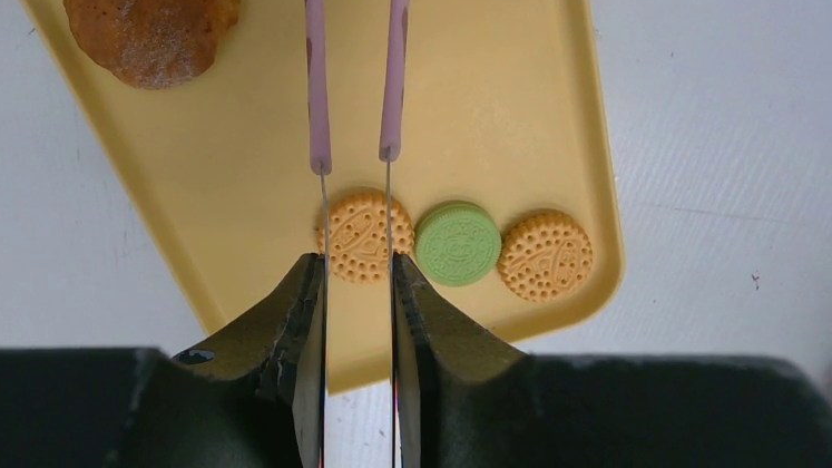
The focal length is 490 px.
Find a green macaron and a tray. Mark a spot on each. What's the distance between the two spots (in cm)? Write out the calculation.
Green macaron: at (456, 234), depth ≈ 24.7 cm
Tray: at (506, 144), depth ≈ 23.7 cm
Offset across the image ≈ 5.0 cm
Depth offset = 24.7 - 23.7 = 1.0 cm
Straight-line distance = sqrt(offset across the image^2 + depth offset^2) = sqrt(5.0^2 + 1.0^2) = 5.1 cm
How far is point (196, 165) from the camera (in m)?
0.236
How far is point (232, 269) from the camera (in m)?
0.257
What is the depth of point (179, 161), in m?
0.235
